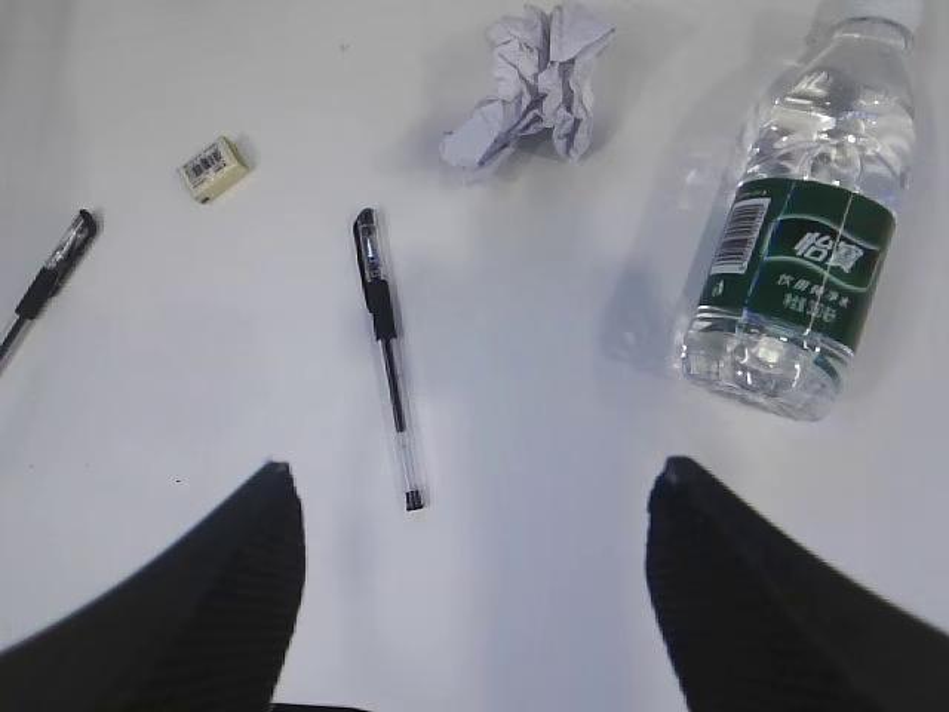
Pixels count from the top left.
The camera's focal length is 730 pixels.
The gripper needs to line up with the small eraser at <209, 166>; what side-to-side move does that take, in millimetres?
left 134 mm

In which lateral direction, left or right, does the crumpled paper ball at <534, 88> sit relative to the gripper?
right

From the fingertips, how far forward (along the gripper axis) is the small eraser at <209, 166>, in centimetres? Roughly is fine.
about 30 cm

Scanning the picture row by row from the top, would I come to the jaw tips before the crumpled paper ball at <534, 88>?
no

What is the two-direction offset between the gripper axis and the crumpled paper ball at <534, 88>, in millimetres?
right 33 mm, up 36 mm

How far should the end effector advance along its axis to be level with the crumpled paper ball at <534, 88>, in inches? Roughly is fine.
about 9 in

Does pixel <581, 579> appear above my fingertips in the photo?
no

